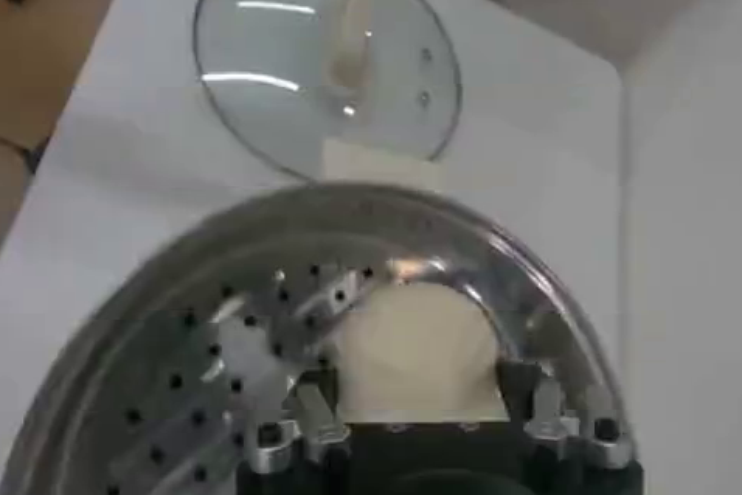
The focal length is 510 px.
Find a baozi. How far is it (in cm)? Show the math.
Position in the image: (418, 345)
Edge pixels: (336, 355), (499, 351)
Apparent span = sqrt((499 - 336)**2 + (355 - 351)**2) = 163 px
True span ~ 6.3 cm
Distance from the camera = focal length * true span / apparent span = 510 * 6.3 / 163 = 19.7 cm
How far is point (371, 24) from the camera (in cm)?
56.7
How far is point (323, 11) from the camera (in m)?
0.551
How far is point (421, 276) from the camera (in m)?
0.313
